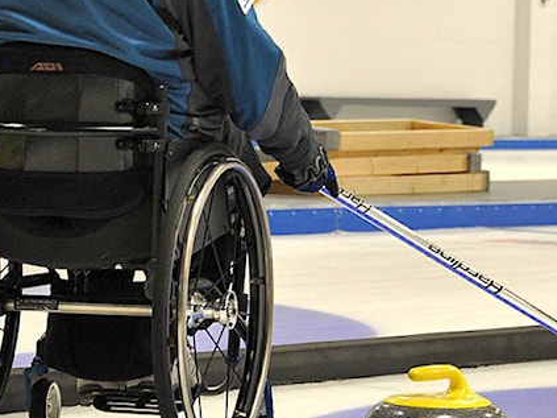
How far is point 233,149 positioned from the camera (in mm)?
2674

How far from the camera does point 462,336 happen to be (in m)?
3.70

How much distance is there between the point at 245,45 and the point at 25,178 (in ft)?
1.31

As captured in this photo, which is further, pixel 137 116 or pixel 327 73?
pixel 327 73

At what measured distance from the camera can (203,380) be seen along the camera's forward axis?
2.55m

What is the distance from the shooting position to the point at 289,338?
4151mm

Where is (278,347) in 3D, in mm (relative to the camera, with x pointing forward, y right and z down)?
(3414, 0, 296)

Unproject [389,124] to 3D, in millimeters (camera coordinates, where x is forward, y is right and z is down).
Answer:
(9675, 677, -516)

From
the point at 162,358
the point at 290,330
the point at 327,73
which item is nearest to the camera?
the point at 162,358

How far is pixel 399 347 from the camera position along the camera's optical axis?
141 inches

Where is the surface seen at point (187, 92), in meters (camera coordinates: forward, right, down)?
(2.53, -0.15, -0.19)

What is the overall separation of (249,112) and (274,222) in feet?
15.5

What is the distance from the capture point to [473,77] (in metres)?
15.9

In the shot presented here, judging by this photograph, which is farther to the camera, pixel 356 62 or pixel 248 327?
pixel 356 62

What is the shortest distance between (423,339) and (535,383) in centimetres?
27

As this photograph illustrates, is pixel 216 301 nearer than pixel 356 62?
Yes

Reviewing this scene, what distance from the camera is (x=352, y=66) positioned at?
1516 centimetres

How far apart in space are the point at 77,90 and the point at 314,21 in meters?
12.6

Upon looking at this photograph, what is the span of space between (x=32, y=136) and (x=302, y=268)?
138 inches

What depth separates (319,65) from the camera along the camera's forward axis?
1500 cm

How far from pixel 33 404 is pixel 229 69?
2.40 feet

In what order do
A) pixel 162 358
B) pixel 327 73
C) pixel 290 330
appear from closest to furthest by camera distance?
pixel 162 358, pixel 290 330, pixel 327 73

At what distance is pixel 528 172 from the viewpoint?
11.4 meters
